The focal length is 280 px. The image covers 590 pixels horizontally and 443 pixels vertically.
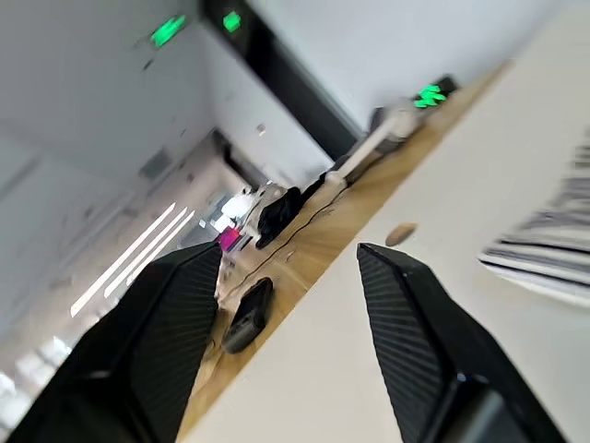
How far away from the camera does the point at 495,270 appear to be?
21.8 cm

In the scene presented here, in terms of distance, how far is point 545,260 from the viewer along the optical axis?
0.631 feet

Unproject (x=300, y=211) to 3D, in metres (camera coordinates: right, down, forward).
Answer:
(0.015, -0.107, 1.199)

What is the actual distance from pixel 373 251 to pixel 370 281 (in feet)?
0.04

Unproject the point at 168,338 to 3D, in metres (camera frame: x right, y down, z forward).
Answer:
(-0.030, 0.024, 0.066)

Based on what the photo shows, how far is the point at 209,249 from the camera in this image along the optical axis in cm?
9.2

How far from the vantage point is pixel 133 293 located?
0.07m

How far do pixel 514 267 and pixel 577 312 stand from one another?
0.175ft

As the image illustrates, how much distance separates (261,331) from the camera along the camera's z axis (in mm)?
526

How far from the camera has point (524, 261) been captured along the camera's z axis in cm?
20.4

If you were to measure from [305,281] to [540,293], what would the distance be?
0.39 meters

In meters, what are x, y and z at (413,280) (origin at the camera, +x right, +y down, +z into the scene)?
(0.029, 0.011, 0.069)

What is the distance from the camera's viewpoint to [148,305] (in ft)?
0.20

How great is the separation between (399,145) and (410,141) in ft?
0.09

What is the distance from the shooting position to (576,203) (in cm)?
20.4

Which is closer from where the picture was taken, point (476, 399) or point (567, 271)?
point (476, 399)

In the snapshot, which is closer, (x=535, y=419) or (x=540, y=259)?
(x=535, y=419)

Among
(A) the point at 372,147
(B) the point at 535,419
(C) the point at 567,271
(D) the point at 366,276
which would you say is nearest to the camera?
(B) the point at 535,419

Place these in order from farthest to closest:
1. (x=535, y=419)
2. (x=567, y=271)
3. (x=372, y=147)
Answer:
1. (x=372, y=147)
2. (x=567, y=271)
3. (x=535, y=419)

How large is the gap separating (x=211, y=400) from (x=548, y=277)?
510mm

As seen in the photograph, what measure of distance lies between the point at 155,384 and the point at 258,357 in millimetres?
428

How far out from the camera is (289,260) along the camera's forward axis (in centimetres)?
75.3

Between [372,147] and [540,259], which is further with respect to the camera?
[372,147]
